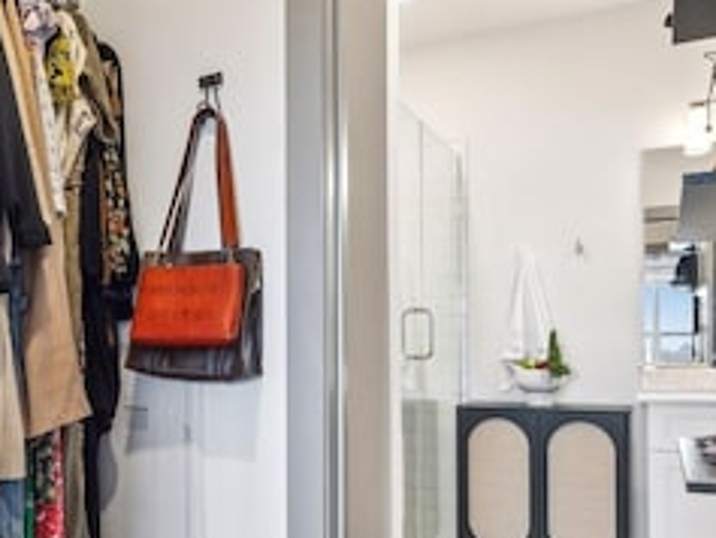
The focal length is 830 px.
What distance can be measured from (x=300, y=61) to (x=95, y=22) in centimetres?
63

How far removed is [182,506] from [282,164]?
0.86 metres

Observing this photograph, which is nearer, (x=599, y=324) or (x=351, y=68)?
(x=351, y=68)

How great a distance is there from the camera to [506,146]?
14.6 feet

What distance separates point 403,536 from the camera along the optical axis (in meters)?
3.22

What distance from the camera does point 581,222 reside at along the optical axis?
4.32 meters

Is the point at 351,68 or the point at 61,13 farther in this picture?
the point at 351,68

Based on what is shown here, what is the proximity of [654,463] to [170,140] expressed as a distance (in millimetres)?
2615

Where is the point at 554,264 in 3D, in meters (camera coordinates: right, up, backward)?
(0.87, 0.00, -4.33)

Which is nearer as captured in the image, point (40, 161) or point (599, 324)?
point (40, 161)

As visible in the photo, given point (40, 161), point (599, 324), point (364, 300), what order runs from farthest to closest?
1. point (599, 324)
2. point (364, 300)
3. point (40, 161)

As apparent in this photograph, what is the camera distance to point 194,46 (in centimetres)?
209

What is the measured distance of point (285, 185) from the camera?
197 centimetres

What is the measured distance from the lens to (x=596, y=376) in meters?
4.21

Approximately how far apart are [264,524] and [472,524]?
214 cm

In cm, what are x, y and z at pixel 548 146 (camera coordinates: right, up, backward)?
(84, 56, -441)

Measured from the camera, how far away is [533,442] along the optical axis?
385cm

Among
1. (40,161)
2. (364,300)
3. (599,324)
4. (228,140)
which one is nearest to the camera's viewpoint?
(40,161)

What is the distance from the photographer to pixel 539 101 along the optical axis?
14.6ft

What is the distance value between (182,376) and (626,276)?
2.81m

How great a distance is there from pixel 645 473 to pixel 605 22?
2059 mm

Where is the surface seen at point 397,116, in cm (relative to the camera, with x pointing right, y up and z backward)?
(10, 53, -319)

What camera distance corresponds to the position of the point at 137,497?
2023mm
